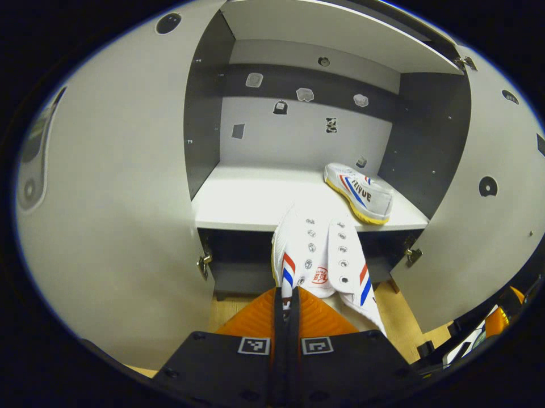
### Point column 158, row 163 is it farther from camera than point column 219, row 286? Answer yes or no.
No

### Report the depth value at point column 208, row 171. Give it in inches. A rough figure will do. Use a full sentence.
Relative to the camera, point column 208, row 171 sits at a depth of 16 inches.

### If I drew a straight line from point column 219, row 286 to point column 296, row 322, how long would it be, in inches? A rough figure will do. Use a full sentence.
The segment joining point column 219, row 286 and point column 296, row 322 has a length of 13 inches.

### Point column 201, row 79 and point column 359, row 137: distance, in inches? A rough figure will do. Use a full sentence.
Point column 201, row 79 and point column 359, row 137 sit about 18 inches from each other.

